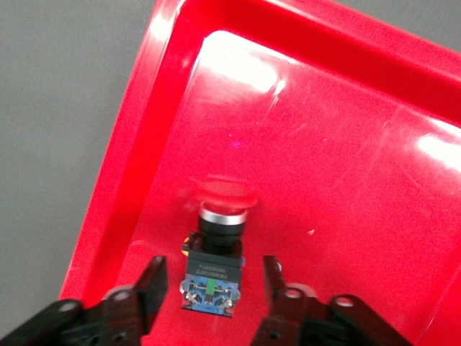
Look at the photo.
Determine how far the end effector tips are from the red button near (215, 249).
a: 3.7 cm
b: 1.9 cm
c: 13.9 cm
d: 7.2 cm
b
